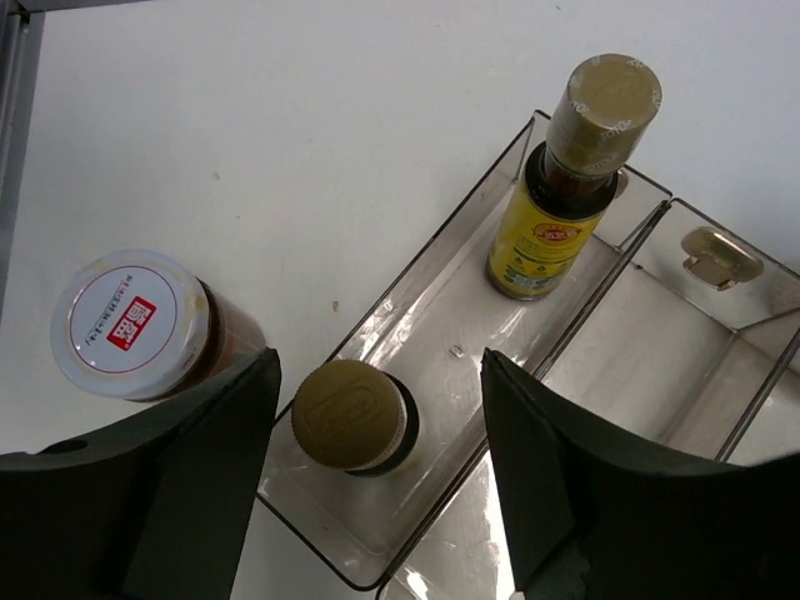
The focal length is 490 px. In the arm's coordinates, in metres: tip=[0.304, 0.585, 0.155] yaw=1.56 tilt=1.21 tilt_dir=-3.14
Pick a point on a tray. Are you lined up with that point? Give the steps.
Tray: pixel (426, 331)
Going straight down, the gripper lands at: (395, 411)
Gap right in the image ~ 0.018 m
Gap up in the image ~ 0.045 m
Image right, in the arm's axes = (cos(yaw), sin(yaw)) = (cos(1.56), sin(1.56)) = (0.011, 1.000)
Image up, in the arm's axes = (-sin(yaw), cos(yaw)) = (-1.000, 0.011)
Move = gap right * image right + gap up * image up = 0.018 * (0.011, 1.000) + 0.045 * (-1.000, 0.011) = (-0.045, 0.018) m
New position = tip + move = (0.304, 0.585) + (-0.045, 0.018) = (0.259, 0.603) m
Distance to move = sqrt((-0.045)**2 + 0.018**2) = 0.048 m
Lined up (within 0.02 m)? 0.048 >= 0.02, so no
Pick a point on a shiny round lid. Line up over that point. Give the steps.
Shiny round lid: pixel (129, 330)
Going straight down, the gripper lands at: (395, 411)
Gap right in the image ~ -0.101 m
Gap up in the image ~ 0.020 m
Image right, in the arm's axes = (cos(yaw), sin(yaw)) = (cos(1.56), sin(1.56)) = (0.011, 1.000)
Image up, in the arm's axes = (-sin(yaw), cos(yaw)) = (-1.000, 0.011)
Move = gap right * image right + gap up * image up = -0.101 * (0.011, 1.000) + 0.020 * (-1.000, 0.011) = (-0.021, -0.101) m
New position = tip + move = (0.304, 0.585) + (-0.021, -0.101) = (0.283, 0.484) m
Distance to move = sqrt((-0.021)**2 + (-0.101)**2) = 0.103 m
Lined up before moving (within 0.02 m)? 0.103 >= 0.02, so no
